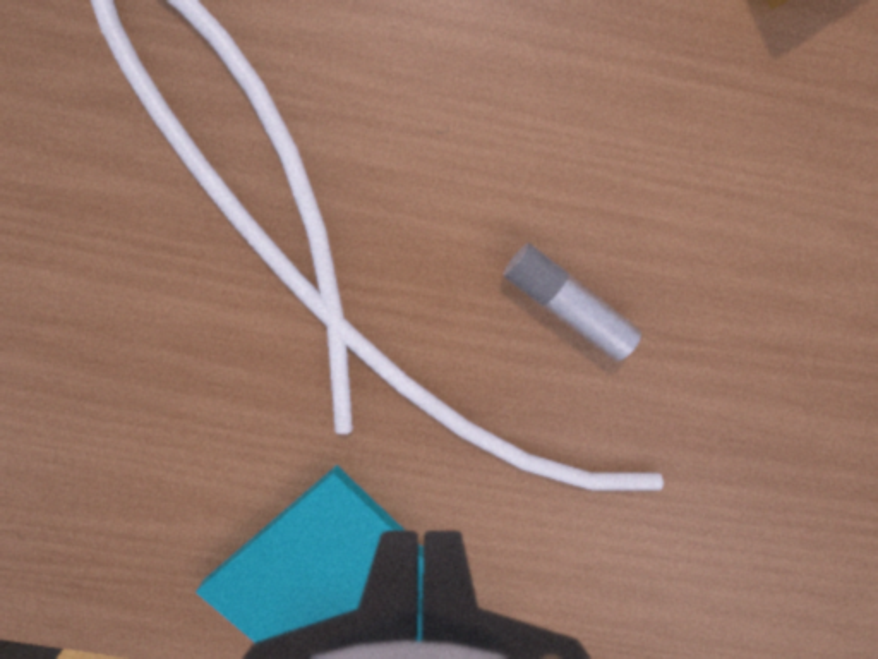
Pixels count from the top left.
How far do I need to slide sideways to line up with the tile? 1.9 inches to the left
Based on the hand-eye camera, up or down to aim at the battery? up
Determine the lateral and vertical displacement of the end effector required to align it with pixel <175, 78> in the tool frame. 3.2 inches to the left, then 4.7 inches up
How far the fingers are from pixel <611, 83>? 6.2 inches
